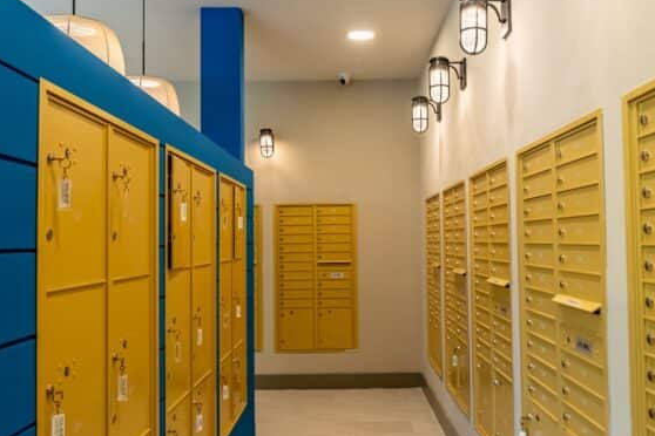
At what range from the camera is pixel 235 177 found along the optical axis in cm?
323

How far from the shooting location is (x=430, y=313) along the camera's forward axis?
4558 mm

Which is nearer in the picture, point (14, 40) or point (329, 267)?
point (14, 40)

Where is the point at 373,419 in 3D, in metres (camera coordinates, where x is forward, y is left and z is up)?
(4.22, -0.37, -1.61)

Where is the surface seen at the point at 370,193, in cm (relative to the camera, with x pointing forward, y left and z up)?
(531, -42, 22)

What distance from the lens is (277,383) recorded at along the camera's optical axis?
5.16m

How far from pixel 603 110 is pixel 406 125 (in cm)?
392

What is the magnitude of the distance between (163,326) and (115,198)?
1.93 ft

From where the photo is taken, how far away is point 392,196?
5297 mm

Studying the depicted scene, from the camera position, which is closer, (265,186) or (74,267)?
(74,267)

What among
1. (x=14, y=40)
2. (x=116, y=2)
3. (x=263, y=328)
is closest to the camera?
(x=14, y=40)

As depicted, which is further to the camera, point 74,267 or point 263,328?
point 263,328

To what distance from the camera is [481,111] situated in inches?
111

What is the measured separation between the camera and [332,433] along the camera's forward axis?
12.8ft

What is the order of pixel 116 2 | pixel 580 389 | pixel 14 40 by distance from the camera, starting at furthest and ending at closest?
pixel 116 2
pixel 580 389
pixel 14 40

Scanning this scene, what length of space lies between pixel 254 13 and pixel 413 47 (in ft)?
4.40

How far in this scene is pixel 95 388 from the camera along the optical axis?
4.43ft

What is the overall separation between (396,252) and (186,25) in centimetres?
268

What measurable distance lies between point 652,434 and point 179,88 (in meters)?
5.22

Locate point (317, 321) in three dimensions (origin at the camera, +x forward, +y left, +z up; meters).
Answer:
(5.20, 0.09, -1.01)

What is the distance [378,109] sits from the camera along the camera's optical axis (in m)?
5.36

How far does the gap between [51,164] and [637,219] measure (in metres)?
1.31

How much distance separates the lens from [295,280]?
5.27 m
